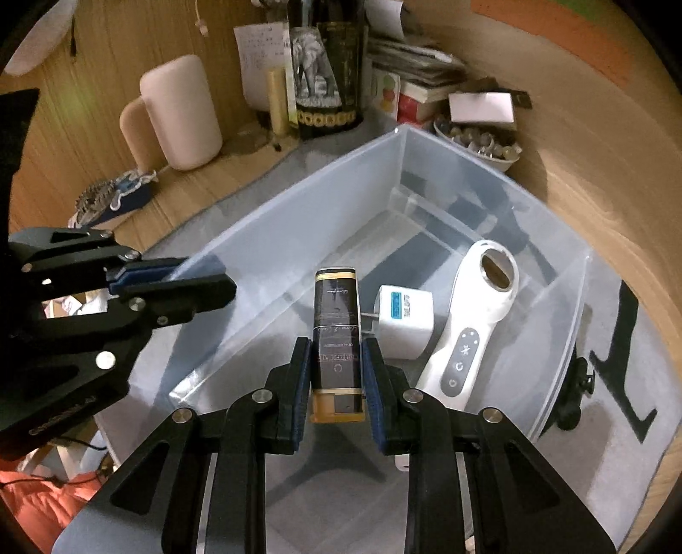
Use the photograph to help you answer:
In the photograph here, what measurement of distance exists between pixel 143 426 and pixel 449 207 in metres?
0.28

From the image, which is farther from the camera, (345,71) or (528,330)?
(345,71)

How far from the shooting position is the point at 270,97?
0.27 metres

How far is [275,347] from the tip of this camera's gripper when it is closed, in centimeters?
5.0

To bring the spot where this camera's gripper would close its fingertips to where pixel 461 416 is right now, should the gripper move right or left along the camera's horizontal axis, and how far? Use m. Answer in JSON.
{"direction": "right", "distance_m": 0.039}

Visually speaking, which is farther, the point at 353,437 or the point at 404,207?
the point at 404,207

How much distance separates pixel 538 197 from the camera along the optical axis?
0.26 m

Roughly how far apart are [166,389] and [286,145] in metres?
0.31

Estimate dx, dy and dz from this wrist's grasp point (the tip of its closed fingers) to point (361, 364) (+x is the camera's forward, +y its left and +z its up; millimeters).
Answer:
(-15, -11, 0)

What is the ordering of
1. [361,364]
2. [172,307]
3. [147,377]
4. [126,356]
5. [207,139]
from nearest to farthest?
[126,356], [172,307], [361,364], [147,377], [207,139]

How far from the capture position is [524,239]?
150 mm

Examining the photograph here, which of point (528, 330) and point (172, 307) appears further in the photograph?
point (528, 330)

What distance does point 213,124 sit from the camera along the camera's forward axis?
267 mm

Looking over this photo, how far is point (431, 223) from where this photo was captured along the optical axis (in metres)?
0.20

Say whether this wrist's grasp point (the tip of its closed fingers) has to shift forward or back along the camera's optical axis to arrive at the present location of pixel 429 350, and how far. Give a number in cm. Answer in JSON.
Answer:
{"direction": "forward", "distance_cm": 2.6}

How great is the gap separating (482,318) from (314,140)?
0.736ft

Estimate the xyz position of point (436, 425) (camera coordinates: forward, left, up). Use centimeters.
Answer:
(6.2, -2.9, -4.0)

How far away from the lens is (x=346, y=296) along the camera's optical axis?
0.433 feet

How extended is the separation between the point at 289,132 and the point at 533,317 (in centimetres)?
35.6

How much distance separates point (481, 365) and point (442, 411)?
10.6 centimetres

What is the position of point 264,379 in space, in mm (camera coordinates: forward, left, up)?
(150, 42, -59)

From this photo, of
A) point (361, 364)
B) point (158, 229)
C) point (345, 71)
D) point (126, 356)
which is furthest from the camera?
point (158, 229)

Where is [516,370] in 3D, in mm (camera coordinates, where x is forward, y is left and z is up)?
(145, -128, -62)

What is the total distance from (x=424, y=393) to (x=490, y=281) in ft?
0.32

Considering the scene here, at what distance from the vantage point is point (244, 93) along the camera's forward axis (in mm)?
312

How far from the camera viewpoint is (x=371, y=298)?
177 mm

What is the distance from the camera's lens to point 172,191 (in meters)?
0.27
